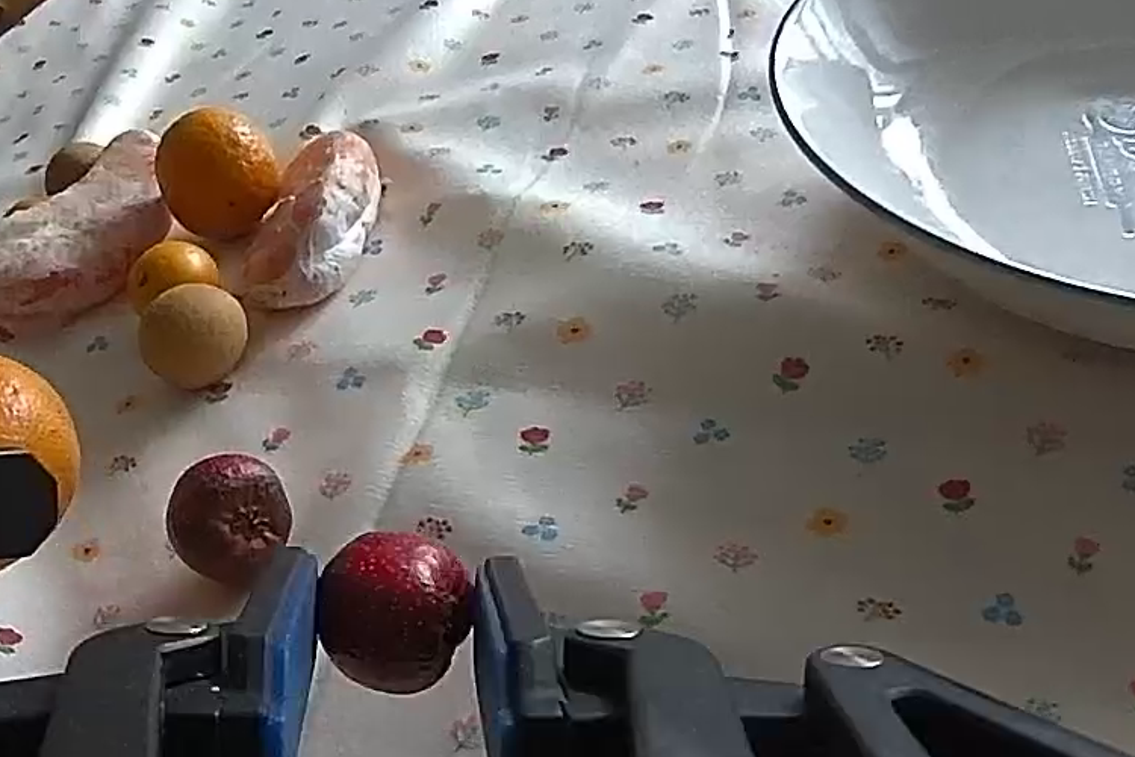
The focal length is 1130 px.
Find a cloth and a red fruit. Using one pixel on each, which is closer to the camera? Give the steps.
Cloth: pixel (618, 350), depth ≈ 24.9 cm
Red fruit: pixel (391, 589), depth ≈ 12.7 cm
Depths: 12.7 < 24.9
Closer to the camera: red fruit
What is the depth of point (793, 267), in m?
0.254
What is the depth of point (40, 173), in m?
0.428
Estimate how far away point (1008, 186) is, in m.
0.248
